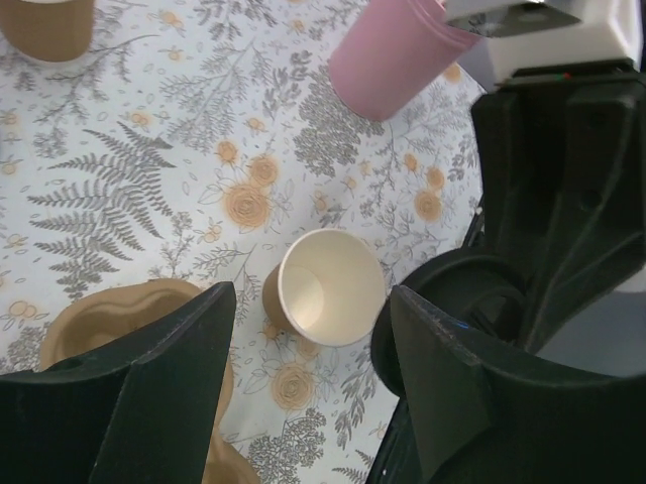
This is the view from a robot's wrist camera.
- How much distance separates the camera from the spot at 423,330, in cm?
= 10.5
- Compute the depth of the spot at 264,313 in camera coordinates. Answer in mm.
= 360
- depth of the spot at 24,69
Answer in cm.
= 32.3
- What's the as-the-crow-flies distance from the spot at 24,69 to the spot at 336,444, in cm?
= 42.0
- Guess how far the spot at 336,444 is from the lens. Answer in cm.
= 36.1
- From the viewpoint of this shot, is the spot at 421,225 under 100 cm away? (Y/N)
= Y
